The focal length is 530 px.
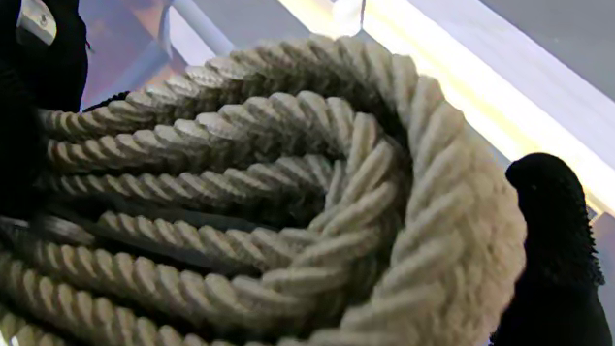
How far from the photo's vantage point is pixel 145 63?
0.52 meters

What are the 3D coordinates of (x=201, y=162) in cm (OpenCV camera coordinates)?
(-1.8, -0.2, 8.8)

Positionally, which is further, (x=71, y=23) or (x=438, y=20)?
(x=438, y=20)

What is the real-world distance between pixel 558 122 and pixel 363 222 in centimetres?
33.2

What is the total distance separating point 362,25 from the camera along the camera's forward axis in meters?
0.43

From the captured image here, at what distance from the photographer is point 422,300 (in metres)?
0.06

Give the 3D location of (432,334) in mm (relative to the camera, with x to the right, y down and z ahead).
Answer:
(14, 19, 62)

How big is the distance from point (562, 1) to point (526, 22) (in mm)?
26

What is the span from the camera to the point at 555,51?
14.41 inches

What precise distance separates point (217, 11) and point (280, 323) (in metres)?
0.46

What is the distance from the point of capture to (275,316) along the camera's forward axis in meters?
0.07

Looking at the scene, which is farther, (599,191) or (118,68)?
(118,68)

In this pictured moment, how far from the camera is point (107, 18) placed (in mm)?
553

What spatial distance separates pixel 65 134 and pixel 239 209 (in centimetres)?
3.5

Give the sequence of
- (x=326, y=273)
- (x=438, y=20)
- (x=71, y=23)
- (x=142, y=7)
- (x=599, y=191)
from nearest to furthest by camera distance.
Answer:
(x=326, y=273)
(x=71, y=23)
(x=599, y=191)
(x=438, y=20)
(x=142, y=7)

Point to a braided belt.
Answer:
(255, 226)

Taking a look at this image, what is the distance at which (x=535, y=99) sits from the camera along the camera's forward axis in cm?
36.6

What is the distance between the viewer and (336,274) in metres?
0.07
